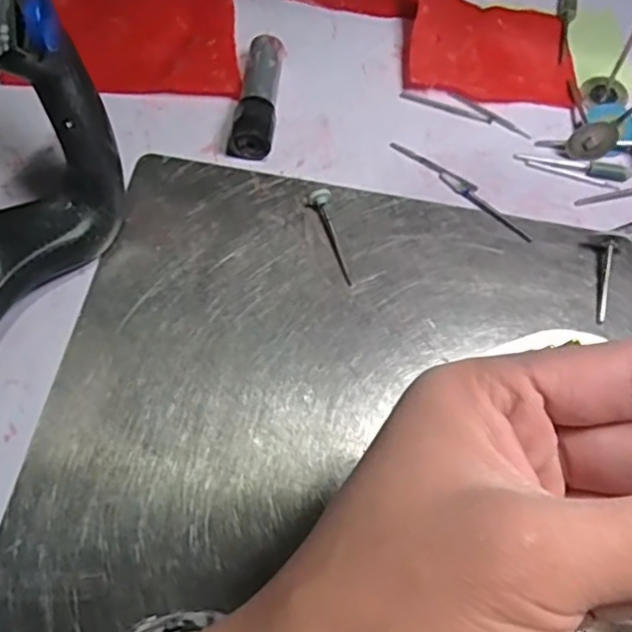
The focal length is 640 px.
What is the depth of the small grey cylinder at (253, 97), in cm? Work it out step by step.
Edge pixels: (271, 35), (246, 159)
True size ≈ 5.7 cm
Size in the image = sqrt((271 - 246)^2 + (159 - 35)^2) = 126 px
Distance from the camera = focal length * true size / size in the image = 640 * 5.7 / 126 = 29.0 cm
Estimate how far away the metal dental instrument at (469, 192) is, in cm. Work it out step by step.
Edge pixels: (390, 142), (531, 239)
True size ≈ 7.4 cm
Size in the image = sqrt((531 - 390)^2 + (239 - 142)^2) = 171 px
Distance from the camera = focal length * true size / size in the image = 640 * 7.4 / 171 = 27.7 cm
